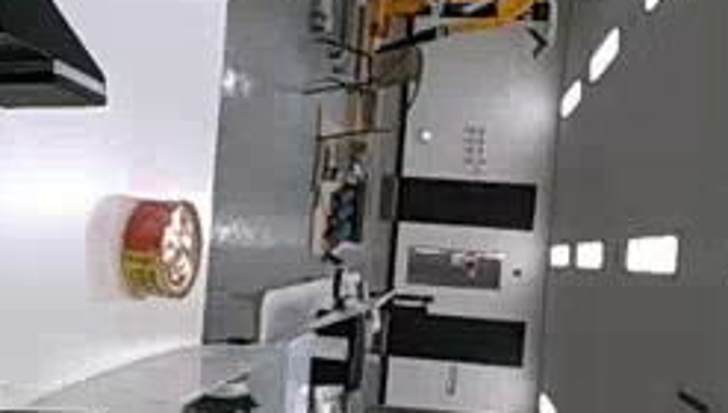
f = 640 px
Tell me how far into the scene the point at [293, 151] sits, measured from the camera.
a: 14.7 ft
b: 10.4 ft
a
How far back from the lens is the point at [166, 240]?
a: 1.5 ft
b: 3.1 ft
a
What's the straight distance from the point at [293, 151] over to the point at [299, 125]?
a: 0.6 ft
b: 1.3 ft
a
